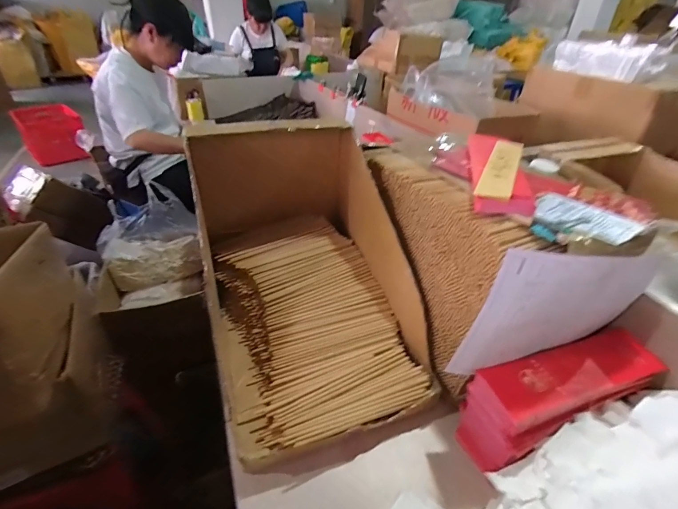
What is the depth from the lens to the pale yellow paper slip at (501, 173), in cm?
59.7
